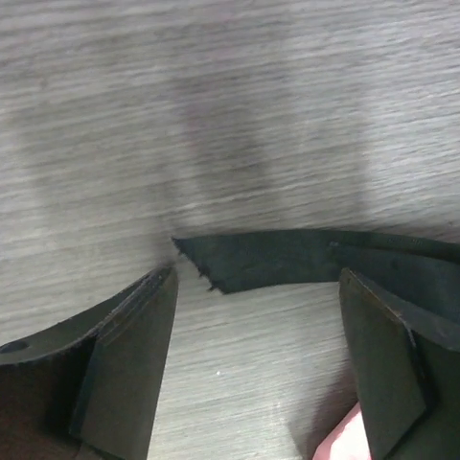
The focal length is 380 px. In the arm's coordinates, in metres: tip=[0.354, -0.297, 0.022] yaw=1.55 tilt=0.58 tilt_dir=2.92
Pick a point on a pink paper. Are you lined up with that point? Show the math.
Pink paper: at (346, 443)
Where the gripper would land: (255, 271)
Error right in the image ≈ 0.039 m
Error up in the image ≈ -0.077 m
Image right, in the arm's axes = (cos(yaw), sin(yaw)) = (cos(1.55), sin(1.55)) = (0.021, 1.000)
Image up, in the arm's axes = (-sin(yaw), cos(yaw)) = (-1.000, 0.021)
Move = error right × image right + error up × image up = 0.039 × (0.021, 1.000) + (-0.077) × (-1.000, 0.021) = (0.078, 0.037) m
Target = tip + move = (0.354, -0.297) + (0.078, 0.037) = (0.432, -0.260) m
Distance to move = √(0.078² + 0.037²) = 0.086 m
Lined up (within 0.02 m)? 0.086 ≥ 0.02, so no
